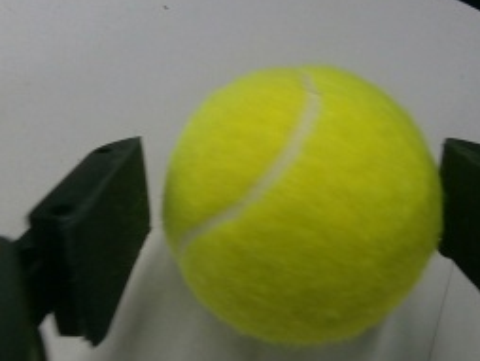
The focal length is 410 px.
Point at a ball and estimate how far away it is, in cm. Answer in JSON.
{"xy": [303, 205], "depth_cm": 7.3}
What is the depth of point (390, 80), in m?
0.185
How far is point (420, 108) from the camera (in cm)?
18.1
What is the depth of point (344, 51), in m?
0.189
